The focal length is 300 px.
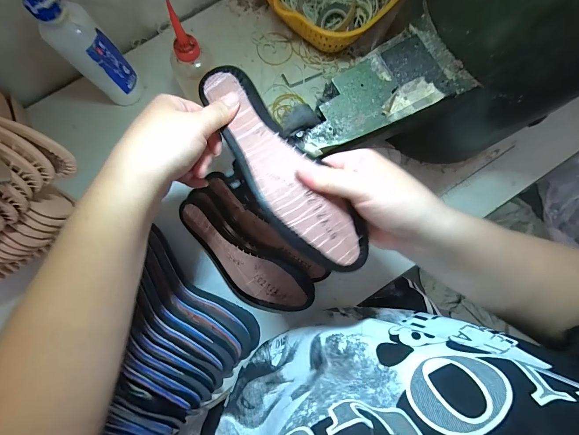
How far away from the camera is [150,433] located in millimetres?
368

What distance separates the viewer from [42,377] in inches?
7.70

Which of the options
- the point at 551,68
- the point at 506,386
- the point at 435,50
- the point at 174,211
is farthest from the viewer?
the point at 174,211

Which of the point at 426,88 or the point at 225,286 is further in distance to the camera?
the point at 225,286

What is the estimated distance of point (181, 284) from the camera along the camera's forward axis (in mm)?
409

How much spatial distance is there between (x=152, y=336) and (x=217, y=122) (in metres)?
0.284

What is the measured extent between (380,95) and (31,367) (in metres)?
0.341

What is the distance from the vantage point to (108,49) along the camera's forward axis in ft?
1.212

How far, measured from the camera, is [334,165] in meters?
0.271

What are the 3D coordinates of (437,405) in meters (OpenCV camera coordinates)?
(0.091, 0.115, 0.187)

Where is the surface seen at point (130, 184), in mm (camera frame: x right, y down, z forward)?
(-108, -22, 206)

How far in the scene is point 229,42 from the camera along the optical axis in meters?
0.477

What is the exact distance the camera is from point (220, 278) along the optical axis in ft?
1.469

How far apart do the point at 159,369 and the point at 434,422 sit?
318 mm

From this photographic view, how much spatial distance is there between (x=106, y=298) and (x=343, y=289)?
12.45 inches

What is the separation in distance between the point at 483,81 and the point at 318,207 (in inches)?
7.90

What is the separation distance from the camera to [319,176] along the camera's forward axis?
0.835ft

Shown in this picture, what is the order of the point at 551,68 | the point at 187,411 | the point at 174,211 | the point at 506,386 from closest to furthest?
1. the point at 506,386
2. the point at 551,68
3. the point at 187,411
4. the point at 174,211

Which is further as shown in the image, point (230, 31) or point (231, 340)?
point (230, 31)

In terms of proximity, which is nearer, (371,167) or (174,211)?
(371,167)

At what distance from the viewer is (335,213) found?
265 millimetres

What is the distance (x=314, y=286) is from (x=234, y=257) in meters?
0.122

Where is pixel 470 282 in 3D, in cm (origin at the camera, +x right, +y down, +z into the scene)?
(16.3, 5.9, 27.5)
